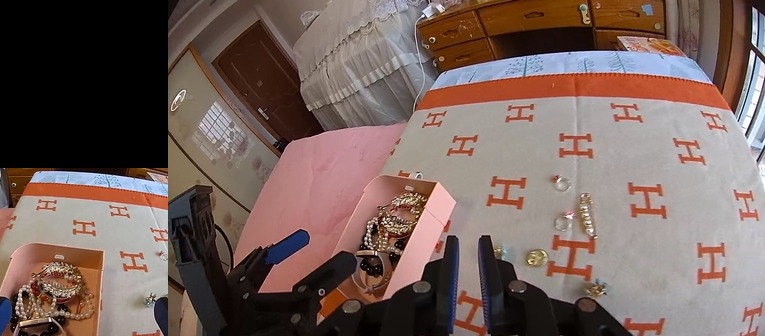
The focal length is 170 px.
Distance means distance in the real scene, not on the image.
What distance is there between the point at x=133, y=274 and the point at x=127, y=313?
7.4 cm
Tell me: the point at x=29, y=170 or the point at x=144, y=252, which is nearer the camera?
the point at x=144, y=252
Estimate the depth separation of the point at x=149, y=209 relative to the point at x=22, y=328.
21.1 cm
Find the distance between the point at x=11, y=264 and the camera.
22.4 cm
Which sits closer to the camera, the point at x=133, y=274 or the point at x=127, y=313, in this frame?
the point at x=127, y=313
Measure the straight-line distance from the point at x=29, y=170 to the point at x=22, y=328.
109.1 cm
I'm wondering how far the point at x=144, y=252 is from the point at x=11, y=264.
23.8 cm
